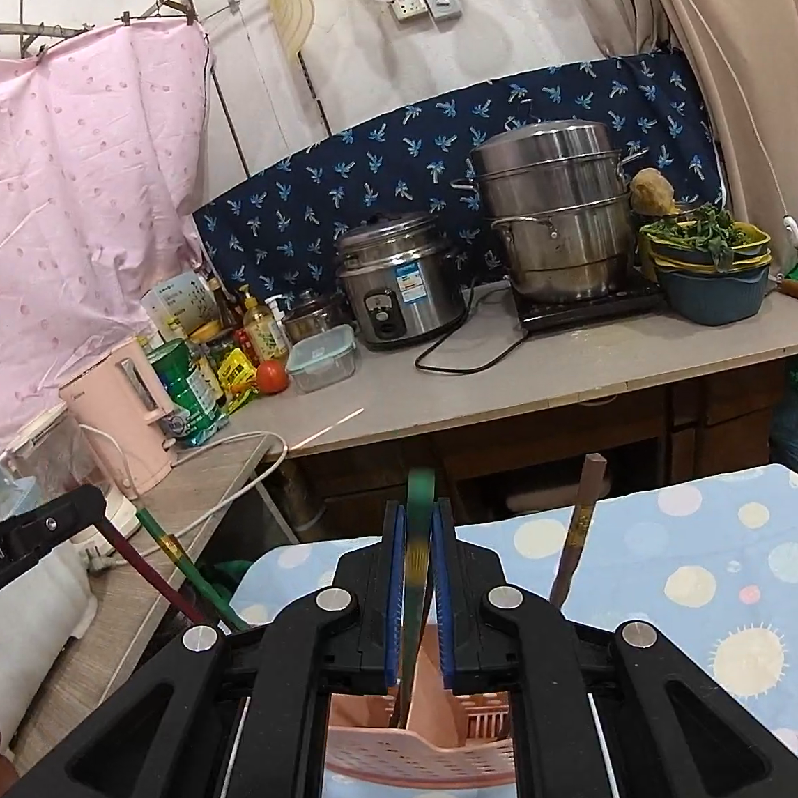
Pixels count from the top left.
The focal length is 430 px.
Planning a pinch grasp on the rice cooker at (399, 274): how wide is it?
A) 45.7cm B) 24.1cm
B
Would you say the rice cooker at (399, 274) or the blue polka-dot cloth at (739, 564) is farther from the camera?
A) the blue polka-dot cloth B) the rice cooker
B
